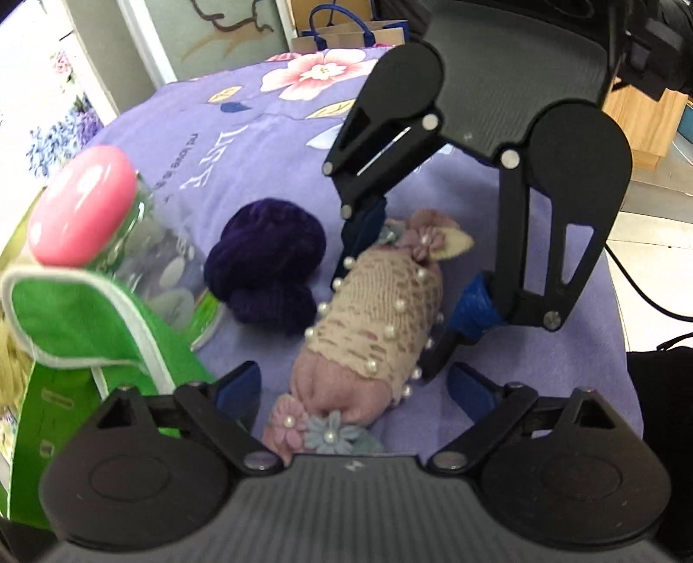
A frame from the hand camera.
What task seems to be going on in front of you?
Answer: gripping a small decorated fabric item
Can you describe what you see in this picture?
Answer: Two black robot grippers are over a purple floral cloth, around a small beige and pink fabric item with pearls and flowers, with a dark purple fuzzy item, a pink-lidded clear jar and a green item with white trim nearby.
depth from camera for the purple floral tablecloth near (259, 143)
Roughly is fine.
Answer: about 288 millimeters
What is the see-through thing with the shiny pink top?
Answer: a clear jar with a pink lid
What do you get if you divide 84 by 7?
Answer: Dividing 84 by 7 gives 12.
